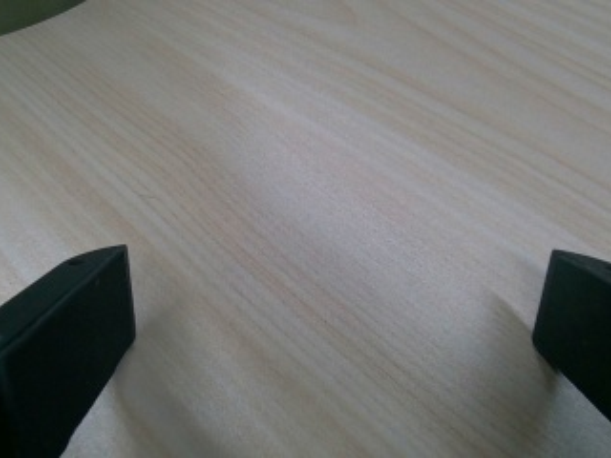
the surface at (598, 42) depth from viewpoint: 5.8 inches.
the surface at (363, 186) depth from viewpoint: 4.6 inches.
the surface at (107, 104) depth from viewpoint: 5.1 inches.
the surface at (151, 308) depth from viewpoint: 3.9 inches.
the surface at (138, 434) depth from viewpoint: 3.5 inches.
